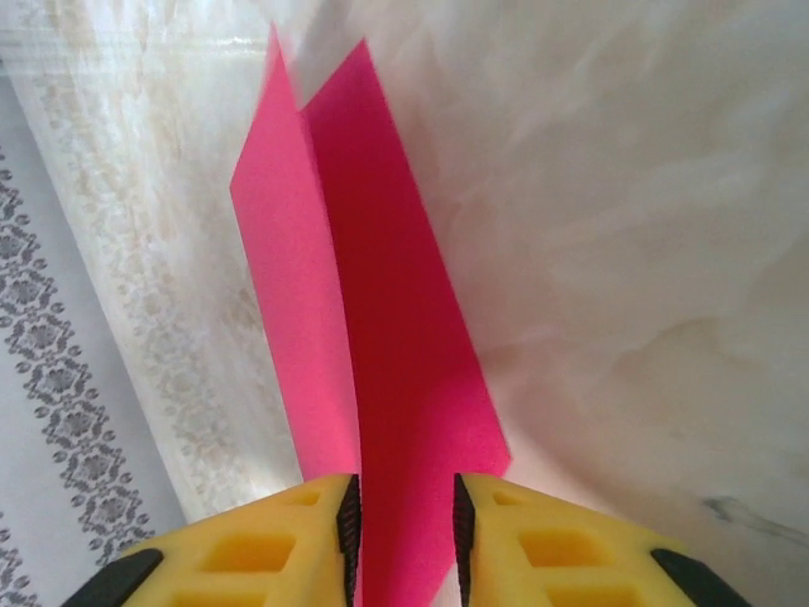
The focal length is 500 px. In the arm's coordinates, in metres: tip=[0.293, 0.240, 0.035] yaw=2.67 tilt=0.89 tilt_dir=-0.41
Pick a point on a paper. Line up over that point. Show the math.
Paper: pixel (388, 329)
Spot straight below the gripper: (503, 434)
Offset right in the image ≈ -0.033 m
Offset up in the image ≈ 0.014 m
Image right, in the arm's axes = (cos(yaw), sin(yaw)) = (cos(2.67), sin(2.67)) = (-0.891, 0.454)
Image up, in the arm's axes = (-sin(yaw), cos(yaw)) = (-0.454, -0.891)
Move = offset right × image right + offset up × image up = -0.033 × (-0.891, 0.454) + 0.014 × (-0.454, -0.891) = (0.023, -0.027) m
Target = tip + move = (0.293, 0.240) + (0.023, -0.027) = (0.316, 0.213) m
Length of the move = √(0.023² + (-0.027)²) = 0.035 m
Lined up to begin with (within 0.02 m)? 0.035 ≥ 0.02, so no
